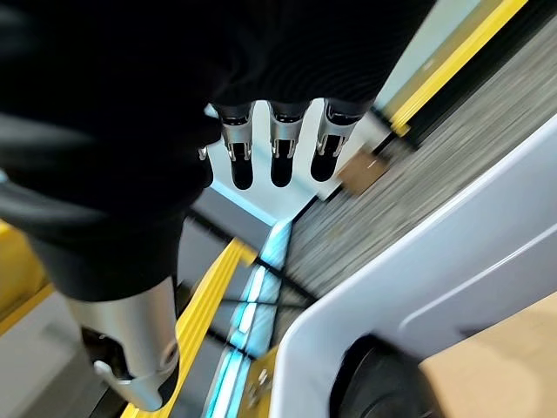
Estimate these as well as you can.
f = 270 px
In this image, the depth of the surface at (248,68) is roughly 6.5 cm.
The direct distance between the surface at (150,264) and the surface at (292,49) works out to 6.1 cm.
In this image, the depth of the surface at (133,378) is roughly 8.0 cm.
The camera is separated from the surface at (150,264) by 6.5 cm.
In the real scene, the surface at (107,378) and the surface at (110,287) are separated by 3.4 cm, point to point.
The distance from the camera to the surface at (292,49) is 6.5 cm.
